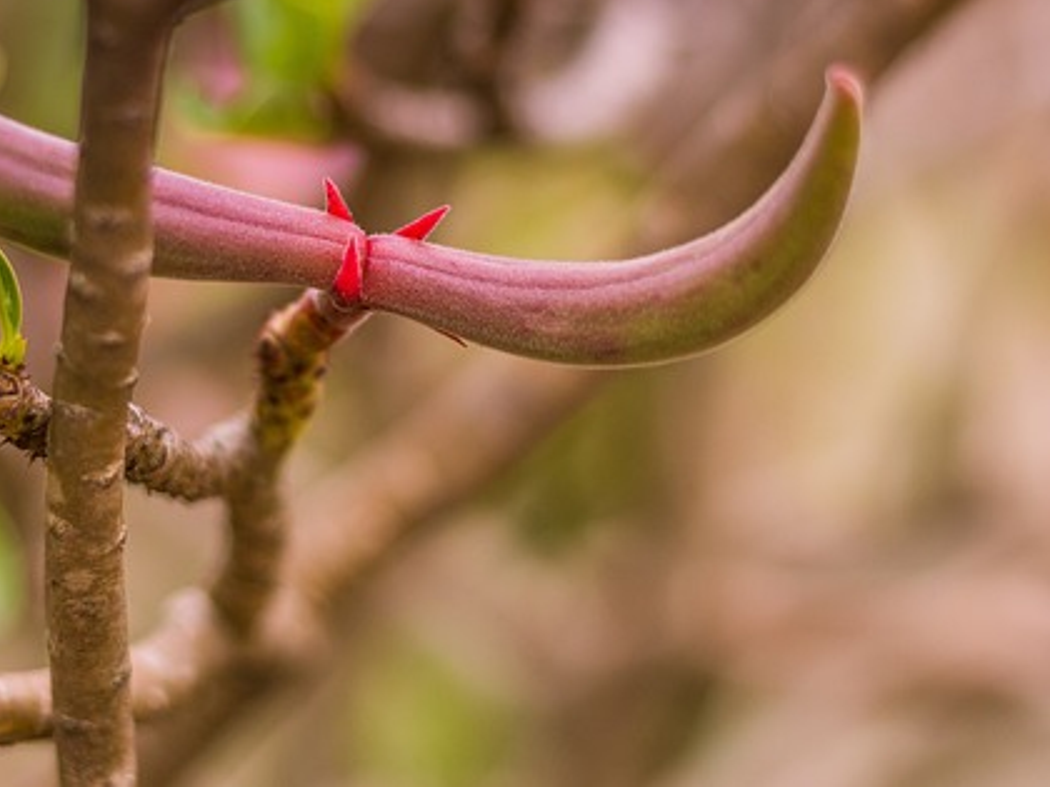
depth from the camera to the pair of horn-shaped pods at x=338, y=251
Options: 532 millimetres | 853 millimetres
532 millimetres
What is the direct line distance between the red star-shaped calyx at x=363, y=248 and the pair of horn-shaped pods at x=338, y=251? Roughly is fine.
6 millimetres
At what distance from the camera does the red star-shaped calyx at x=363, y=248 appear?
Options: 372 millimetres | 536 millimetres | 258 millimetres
536 millimetres
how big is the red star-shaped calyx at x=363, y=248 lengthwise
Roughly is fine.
25 millimetres
